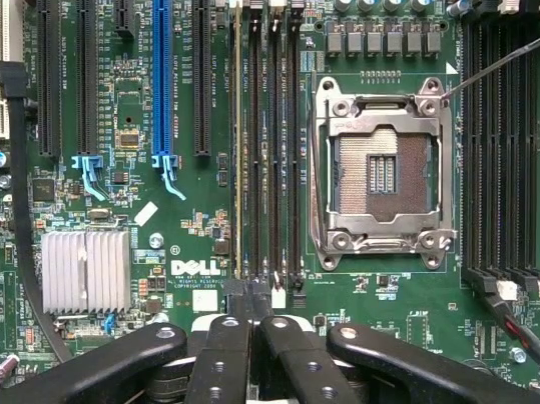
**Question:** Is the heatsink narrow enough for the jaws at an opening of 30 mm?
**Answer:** No

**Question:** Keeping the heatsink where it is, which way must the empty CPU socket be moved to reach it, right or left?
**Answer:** Left

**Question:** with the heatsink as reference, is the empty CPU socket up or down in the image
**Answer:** Up

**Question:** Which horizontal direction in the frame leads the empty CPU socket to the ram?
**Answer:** Left

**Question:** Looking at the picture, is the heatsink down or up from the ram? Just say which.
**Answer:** Down

